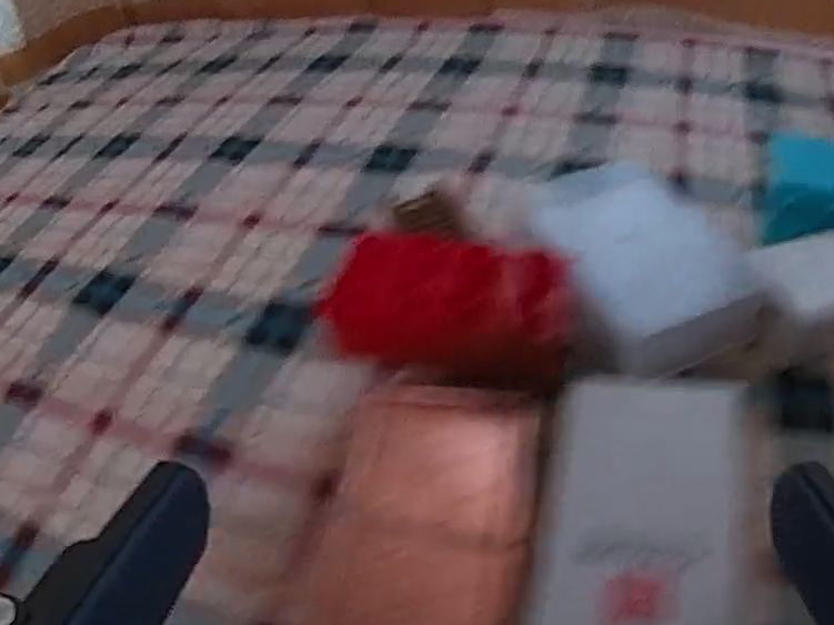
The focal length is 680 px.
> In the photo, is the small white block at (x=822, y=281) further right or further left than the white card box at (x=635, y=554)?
right
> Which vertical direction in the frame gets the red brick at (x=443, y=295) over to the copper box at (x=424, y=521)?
down
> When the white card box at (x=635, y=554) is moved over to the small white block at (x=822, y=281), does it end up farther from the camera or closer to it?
farther
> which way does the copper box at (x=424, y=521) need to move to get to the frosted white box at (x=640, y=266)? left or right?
right
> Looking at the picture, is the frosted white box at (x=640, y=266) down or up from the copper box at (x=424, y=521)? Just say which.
up
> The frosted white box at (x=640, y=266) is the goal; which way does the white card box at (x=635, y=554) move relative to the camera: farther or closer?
farther
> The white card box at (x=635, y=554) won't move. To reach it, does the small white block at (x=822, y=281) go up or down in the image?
down
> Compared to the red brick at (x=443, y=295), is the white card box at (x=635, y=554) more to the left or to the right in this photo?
right
